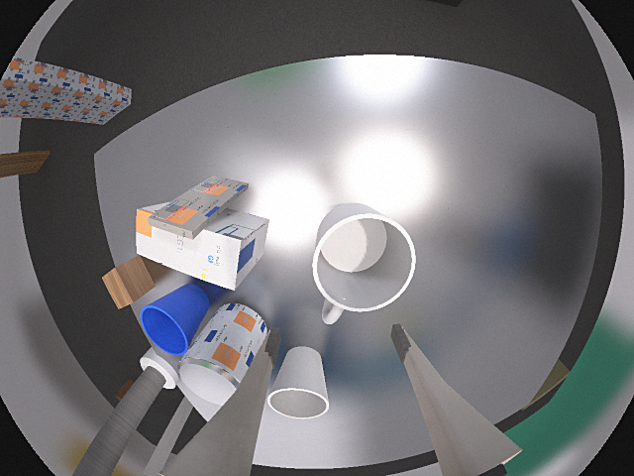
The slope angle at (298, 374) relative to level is 82 degrees.
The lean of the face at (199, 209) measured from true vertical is 17 degrees.
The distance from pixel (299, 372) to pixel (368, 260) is 15.0 cm.
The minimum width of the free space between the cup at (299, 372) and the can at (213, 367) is 2.7 cm.
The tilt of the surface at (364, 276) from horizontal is 90 degrees.
